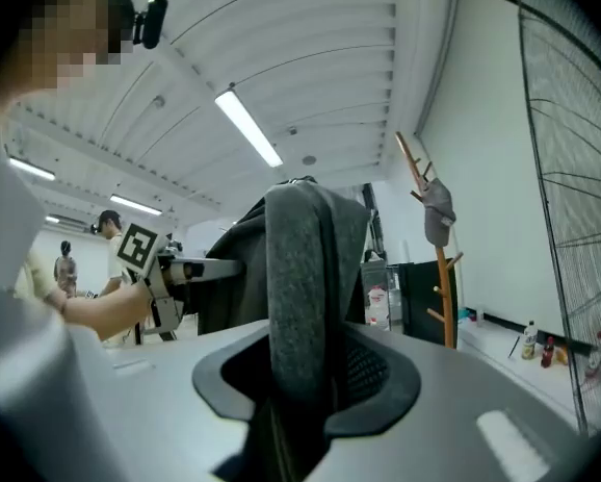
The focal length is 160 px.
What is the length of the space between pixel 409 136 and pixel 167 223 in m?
5.807

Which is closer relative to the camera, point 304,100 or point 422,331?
point 422,331

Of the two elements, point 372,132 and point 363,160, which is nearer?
point 372,132

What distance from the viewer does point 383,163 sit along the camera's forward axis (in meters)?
2.387

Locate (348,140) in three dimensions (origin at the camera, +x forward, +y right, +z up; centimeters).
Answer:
(203.5, 69.9, 149.3)

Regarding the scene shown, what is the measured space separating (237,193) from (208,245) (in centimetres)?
290.4

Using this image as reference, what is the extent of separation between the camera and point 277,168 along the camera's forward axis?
2587 millimetres

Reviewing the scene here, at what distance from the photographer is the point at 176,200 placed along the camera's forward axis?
9.298 feet

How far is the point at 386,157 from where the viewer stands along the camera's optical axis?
2.180 meters

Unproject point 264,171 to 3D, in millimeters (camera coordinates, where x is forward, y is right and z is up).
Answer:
(2573, -624, 1205)

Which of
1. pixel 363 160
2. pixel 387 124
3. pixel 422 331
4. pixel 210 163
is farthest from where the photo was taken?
pixel 363 160

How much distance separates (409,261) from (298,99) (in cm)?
192.0

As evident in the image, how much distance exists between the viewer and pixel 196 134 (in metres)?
1.625

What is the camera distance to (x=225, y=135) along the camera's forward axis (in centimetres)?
175.7

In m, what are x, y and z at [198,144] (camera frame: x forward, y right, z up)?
(1.780, -1.424, 1.342)

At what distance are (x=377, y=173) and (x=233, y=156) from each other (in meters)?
2.517

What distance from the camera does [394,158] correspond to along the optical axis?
6.679 ft

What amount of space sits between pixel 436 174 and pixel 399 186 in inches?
30.22

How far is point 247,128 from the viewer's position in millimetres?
1382

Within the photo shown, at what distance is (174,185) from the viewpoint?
2.497 m

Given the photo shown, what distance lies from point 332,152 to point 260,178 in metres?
1.339

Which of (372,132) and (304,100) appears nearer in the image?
(304,100)

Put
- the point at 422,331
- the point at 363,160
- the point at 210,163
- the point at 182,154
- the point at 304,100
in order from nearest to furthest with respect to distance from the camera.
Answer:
1. the point at 422,331
2. the point at 304,100
3. the point at 182,154
4. the point at 210,163
5. the point at 363,160
